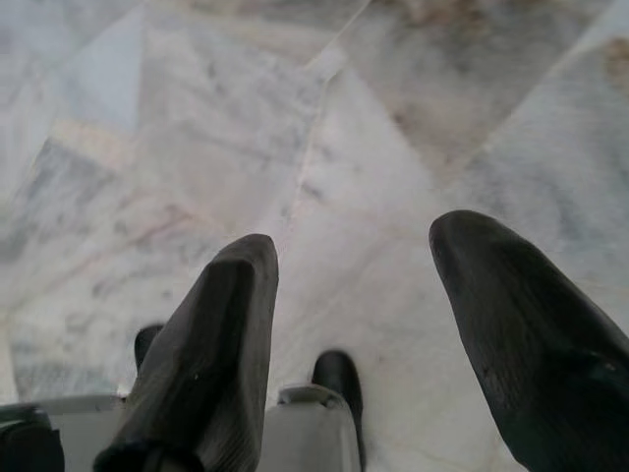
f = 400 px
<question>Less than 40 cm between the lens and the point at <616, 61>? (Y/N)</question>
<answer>N</answer>
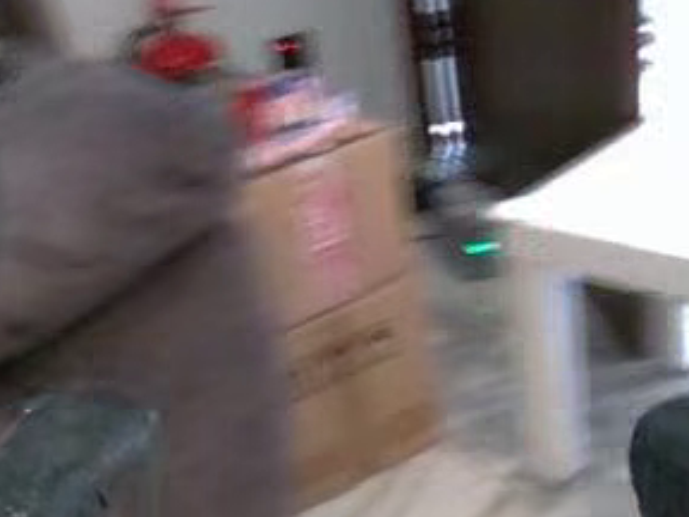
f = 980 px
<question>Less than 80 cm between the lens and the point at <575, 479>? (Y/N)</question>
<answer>N</answer>
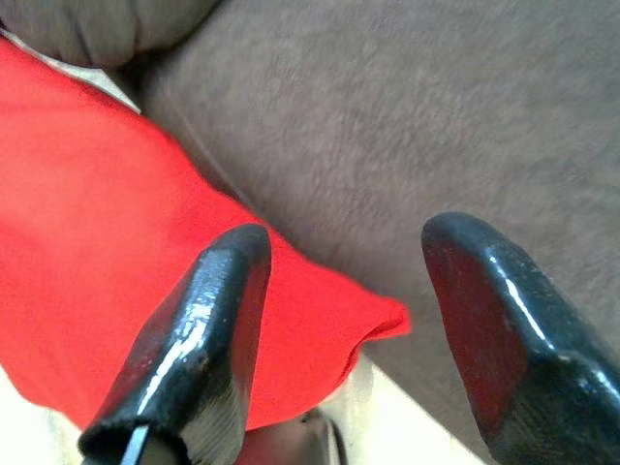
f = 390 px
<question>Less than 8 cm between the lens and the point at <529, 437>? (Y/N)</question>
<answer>Y</answer>
